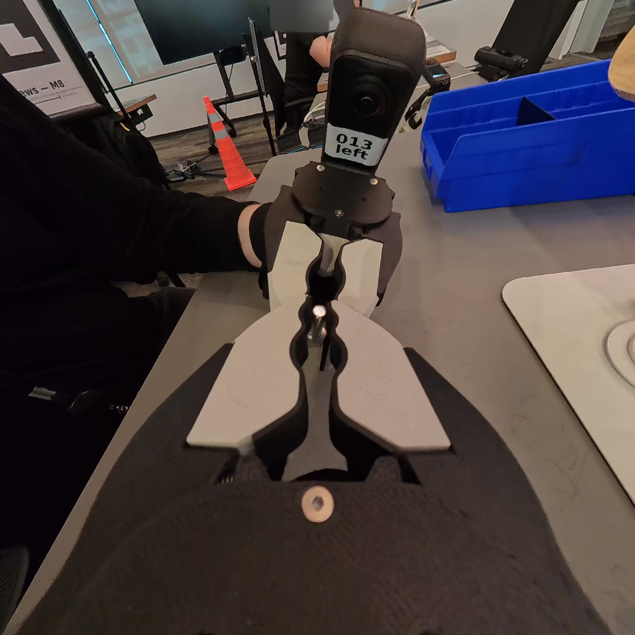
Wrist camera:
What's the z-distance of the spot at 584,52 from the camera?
Roughly 336.3 cm.

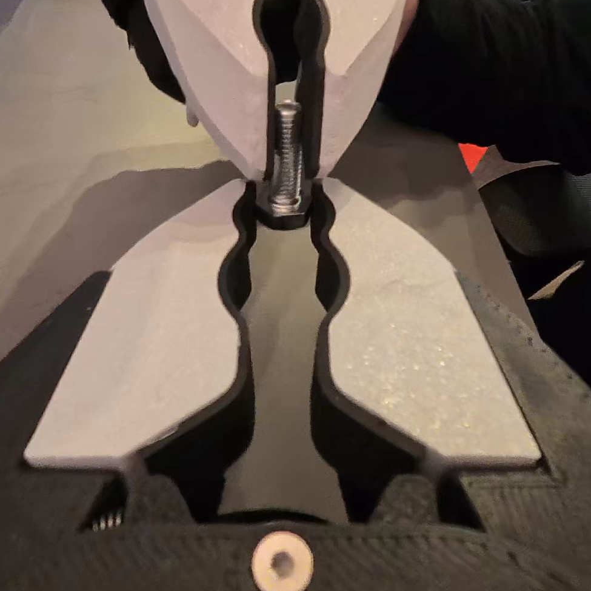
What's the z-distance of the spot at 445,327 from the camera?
Roughly 8.4 cm.

